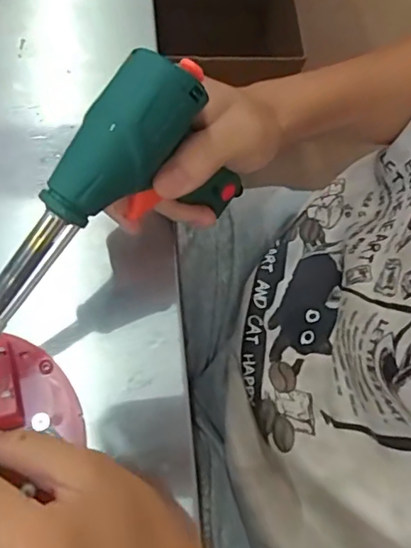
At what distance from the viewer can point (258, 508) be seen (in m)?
0.39

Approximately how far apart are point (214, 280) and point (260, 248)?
5.0cm

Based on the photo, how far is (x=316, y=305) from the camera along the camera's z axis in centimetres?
41.4

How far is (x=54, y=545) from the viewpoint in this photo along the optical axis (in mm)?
196

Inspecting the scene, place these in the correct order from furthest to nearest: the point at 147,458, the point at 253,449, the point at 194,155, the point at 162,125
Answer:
the point at 147,458, the point at 253,449, the point at 194,155, the point at 162,125

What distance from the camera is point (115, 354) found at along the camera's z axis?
517 mm

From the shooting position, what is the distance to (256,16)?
43.49 inches

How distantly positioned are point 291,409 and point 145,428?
0.565 feet

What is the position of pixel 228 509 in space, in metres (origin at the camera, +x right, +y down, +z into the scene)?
(0.013, 0.173, 0.423)

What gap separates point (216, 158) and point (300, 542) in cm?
26.0

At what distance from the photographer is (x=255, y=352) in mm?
406

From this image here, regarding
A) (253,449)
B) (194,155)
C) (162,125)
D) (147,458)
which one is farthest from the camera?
(147,458)

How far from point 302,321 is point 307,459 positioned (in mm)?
97

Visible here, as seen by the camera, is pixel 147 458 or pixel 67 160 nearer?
pixel 67 160

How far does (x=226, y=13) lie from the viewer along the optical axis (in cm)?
106.5

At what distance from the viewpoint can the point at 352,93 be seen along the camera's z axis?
1.141 feet

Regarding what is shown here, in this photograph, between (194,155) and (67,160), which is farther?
(194,155)

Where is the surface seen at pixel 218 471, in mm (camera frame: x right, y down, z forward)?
(5, 151, 435)

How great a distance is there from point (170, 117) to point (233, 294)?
0.26 m

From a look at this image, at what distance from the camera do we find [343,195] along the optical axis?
1.479ft

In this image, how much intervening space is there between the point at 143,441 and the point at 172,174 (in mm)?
319

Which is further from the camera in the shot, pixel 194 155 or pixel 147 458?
pixel 147 458

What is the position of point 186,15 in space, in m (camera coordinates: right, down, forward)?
(-0.041, -0.549, 1.033)
